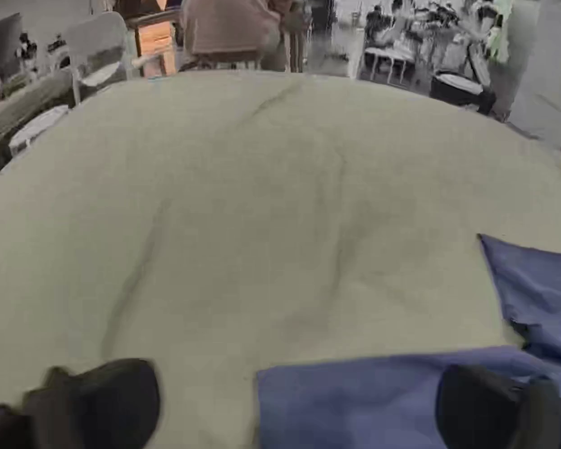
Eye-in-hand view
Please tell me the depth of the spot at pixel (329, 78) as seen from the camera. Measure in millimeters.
616 mm
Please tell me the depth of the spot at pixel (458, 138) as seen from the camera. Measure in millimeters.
419 mm
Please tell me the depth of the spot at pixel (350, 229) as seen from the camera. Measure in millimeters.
233 mm
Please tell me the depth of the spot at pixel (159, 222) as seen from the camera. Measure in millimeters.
236 mm
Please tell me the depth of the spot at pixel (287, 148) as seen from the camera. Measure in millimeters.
333 mm
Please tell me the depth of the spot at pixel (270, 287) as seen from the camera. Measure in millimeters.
189 mm
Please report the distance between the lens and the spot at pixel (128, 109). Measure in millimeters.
475 mm
